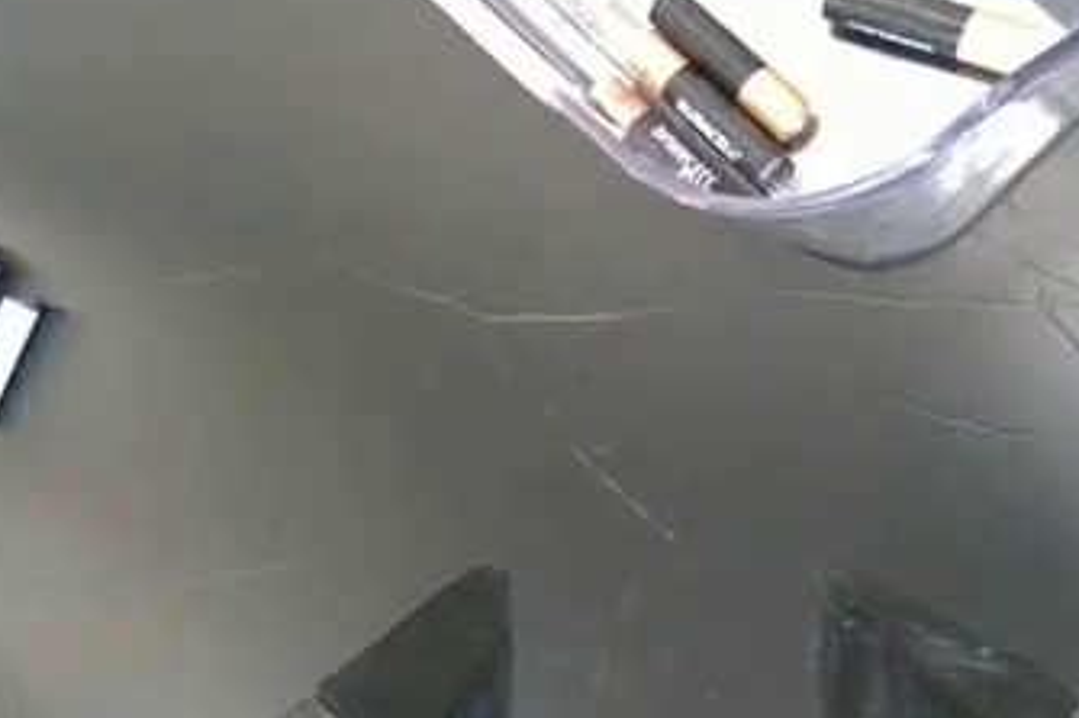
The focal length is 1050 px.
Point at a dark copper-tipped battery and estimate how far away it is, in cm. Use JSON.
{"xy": [677, 85], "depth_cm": 23.4}
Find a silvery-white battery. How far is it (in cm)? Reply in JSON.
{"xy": [4, 346], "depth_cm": 31.6}
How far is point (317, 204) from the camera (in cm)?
28.2
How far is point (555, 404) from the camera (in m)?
0.255
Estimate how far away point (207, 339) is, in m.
0.296
